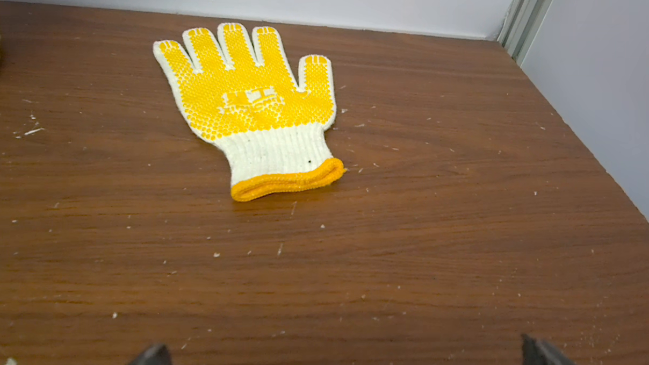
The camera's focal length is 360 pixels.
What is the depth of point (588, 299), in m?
0.217
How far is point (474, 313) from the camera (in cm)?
20.1
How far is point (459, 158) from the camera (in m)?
0.292
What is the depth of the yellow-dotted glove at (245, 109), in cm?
29.7
